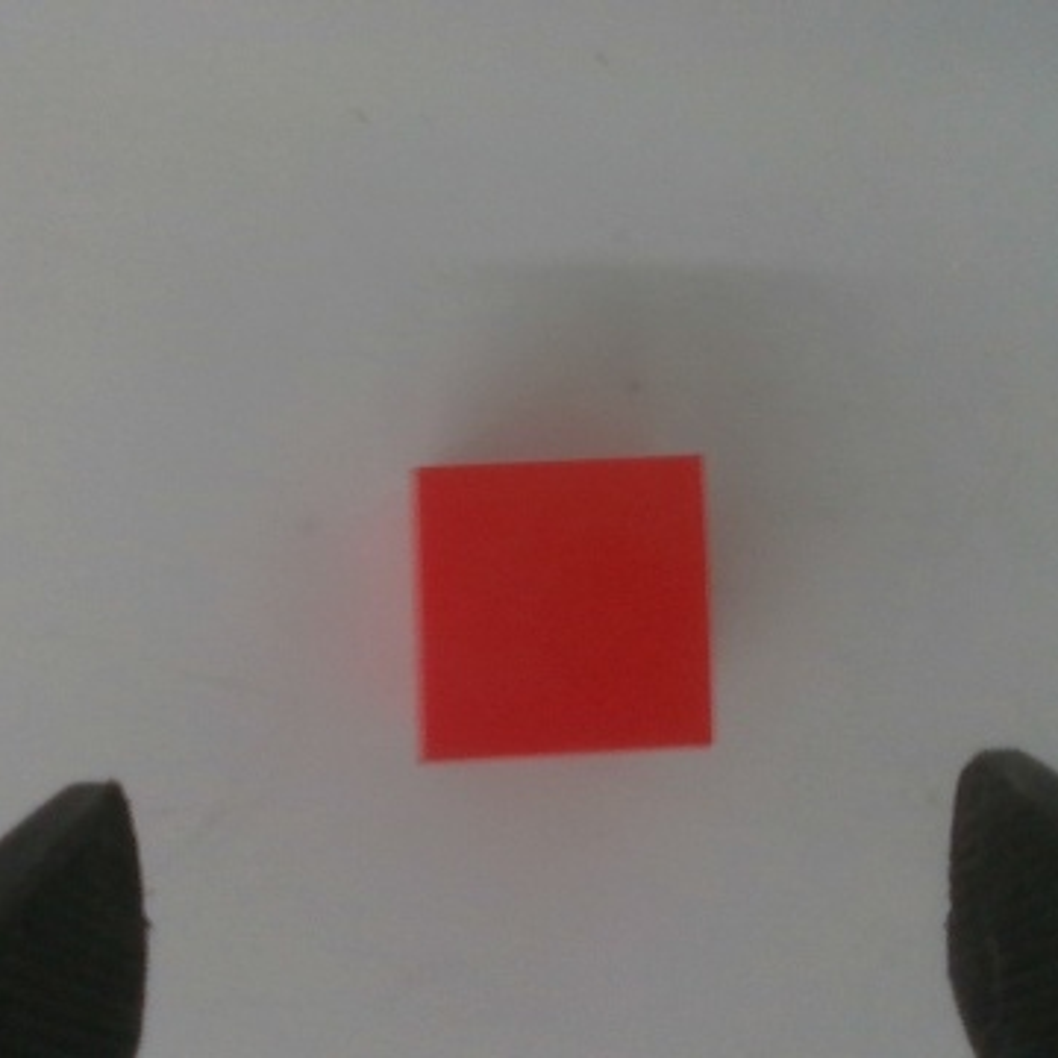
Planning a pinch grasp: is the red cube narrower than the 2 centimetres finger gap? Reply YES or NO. NO.
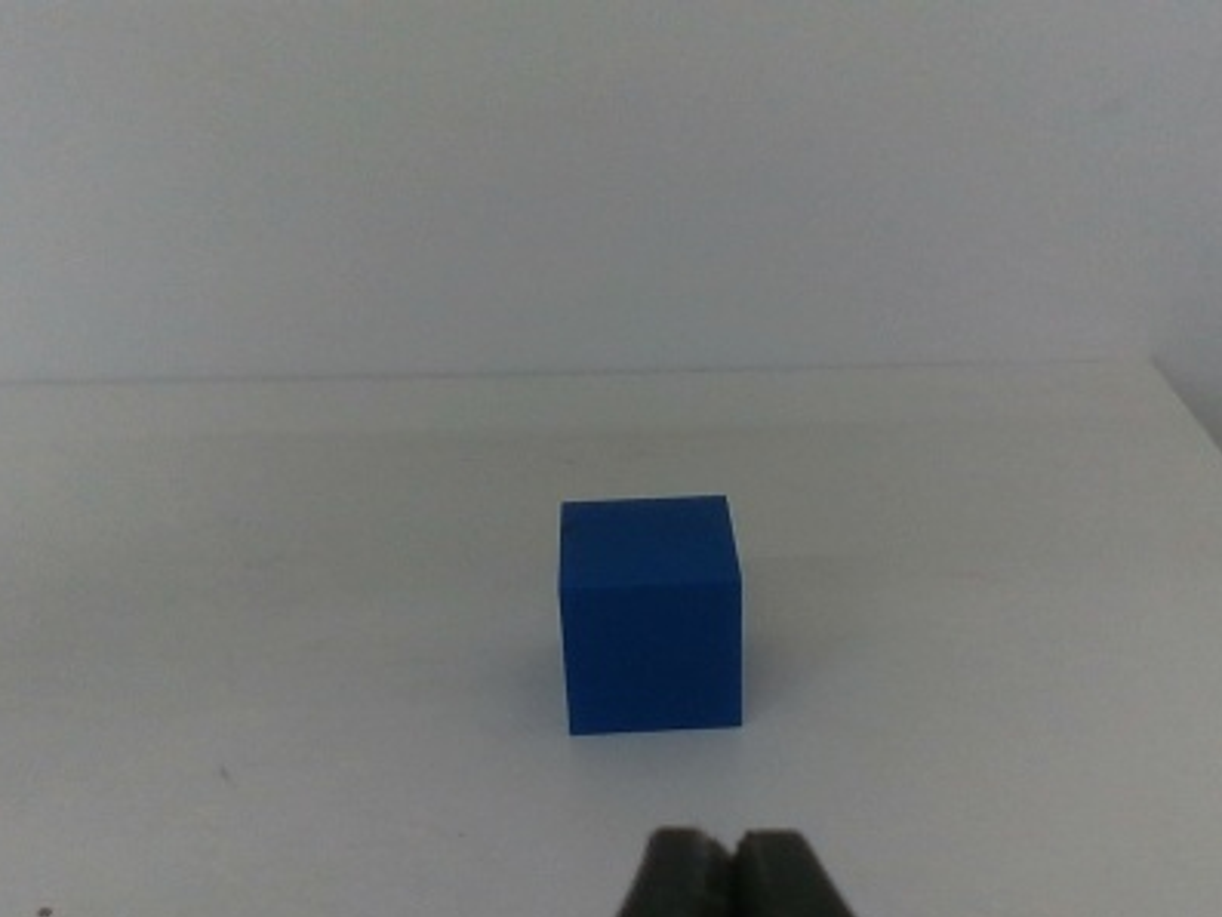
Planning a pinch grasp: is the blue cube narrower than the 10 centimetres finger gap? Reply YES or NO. YES.
